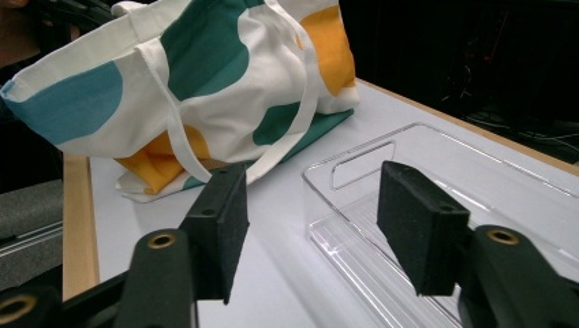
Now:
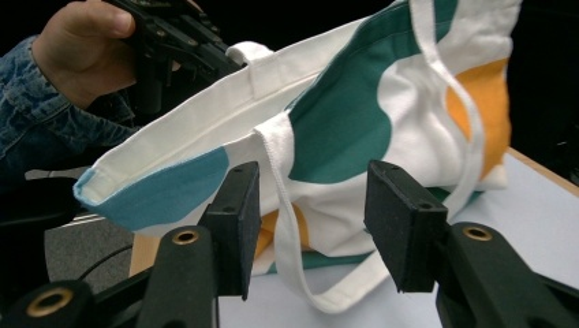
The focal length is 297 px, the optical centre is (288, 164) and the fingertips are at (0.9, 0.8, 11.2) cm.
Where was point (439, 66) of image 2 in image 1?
[276, 7]
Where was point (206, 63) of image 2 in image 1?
[97, 21]
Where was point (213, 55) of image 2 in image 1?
[102, 15]
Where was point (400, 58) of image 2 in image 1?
[251, 6]
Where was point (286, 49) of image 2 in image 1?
[157, 3]
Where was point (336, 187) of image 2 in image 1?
[213, 97]
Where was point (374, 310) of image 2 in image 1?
[274, 189]
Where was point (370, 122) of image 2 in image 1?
[234, 51]
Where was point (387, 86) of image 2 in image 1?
[243, 26]
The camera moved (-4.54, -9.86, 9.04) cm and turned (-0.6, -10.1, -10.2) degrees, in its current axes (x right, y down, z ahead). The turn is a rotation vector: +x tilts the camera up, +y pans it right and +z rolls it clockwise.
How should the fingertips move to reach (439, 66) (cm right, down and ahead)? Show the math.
In image 1: (276, 7)
Lens distortion: small
With the camera's turn undone = (276, 7) rotated by (0.6, 10.1, 10.2) degrees = (358, 5)
Parallax in x = 358 - 439 = -81 px
Pixels from centre = 358 - 288 = 70 px
Depth = (focal length · move right - pixels from centre · move ahead) / parallax = (297 · (-4.54) - 70 · 9.04) / (-81) = (-1348.38 - 632.8) / (-81) = -1981.18 / (-81) = 24.5 cm
Right of the camera ≈ 12.6 cm
Down from the camera ≈ -8.2 cm
Offset = (right, down, depth) - fingertips = (12.6, -8.2, 24.5) - (0.9, 0.8, 11.2) = (11.7, -9.0, 13.3) cm
Between the fingers? no
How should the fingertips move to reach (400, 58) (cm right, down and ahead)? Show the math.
In image 1: (251, 6)
Lens distortion: small
With the camera's turn undone = (251, 6) rotated by (0.6, 10.1, 10.2) degrees = (332, 2)
Parallax in x = 332 - 400 = -68 px
Pixels from centre = 332 - 288 = 44 px
Depth = (focal length · move right - pixels from centre · move ahead) / parallax = (297 · (-4.54) - 44 · 9.04) / (-68) = (-1348.38 - 397.76) / (-68) = -1746.14 / (-68) = 25.7 cm
Right of the camera ≈ 9.8 cm
Down from the camera ≈ -9.3 cm
Offset = (right, down, depth) - fingertips = (9.8, -9.3, 25.7) - (0.9, 0.8, 11.2) = (8.9, -10.1, 14.5) cm
Between the fingers? no
